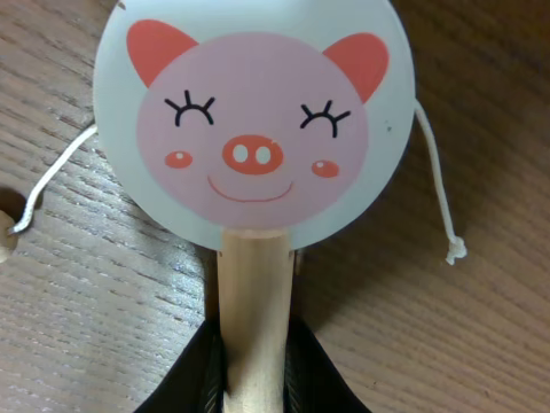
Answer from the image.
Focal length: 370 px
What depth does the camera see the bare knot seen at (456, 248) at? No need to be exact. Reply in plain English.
Measured from the camera, the bare knot seen at (456, 248) is 3 inches away.

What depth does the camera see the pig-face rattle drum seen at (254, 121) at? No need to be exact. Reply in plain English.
Measured from the camera, the pig-face rattle drum seen at (254, 121) is 2 inches away.

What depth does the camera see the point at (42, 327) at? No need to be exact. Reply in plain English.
Measured from the camera, the point at (42, 327) is 4 inches away.

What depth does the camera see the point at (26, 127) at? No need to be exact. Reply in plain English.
Measured from the camera, the point at (26, 127) is 3 inches away.

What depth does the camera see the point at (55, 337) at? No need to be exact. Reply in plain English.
Measured from the camera, the point at (55, 337) is 4 inches away.

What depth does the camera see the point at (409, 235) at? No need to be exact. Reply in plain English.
Measured from the camera, the point at (409, 235) is 3 inches away.

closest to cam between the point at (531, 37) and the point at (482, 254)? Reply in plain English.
Looking at the point at (531, 37) and the point at (482, 254), the camera sits closer to the point at (531, 37).

